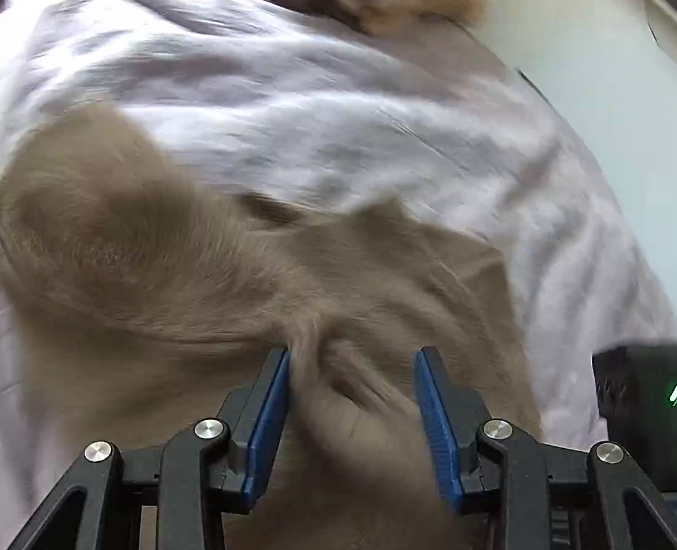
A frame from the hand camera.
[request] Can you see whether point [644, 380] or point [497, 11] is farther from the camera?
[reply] point [497, 11]
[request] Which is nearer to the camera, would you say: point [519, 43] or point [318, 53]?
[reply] point [318, 53]
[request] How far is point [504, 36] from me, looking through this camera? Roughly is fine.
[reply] ~118 centimetres
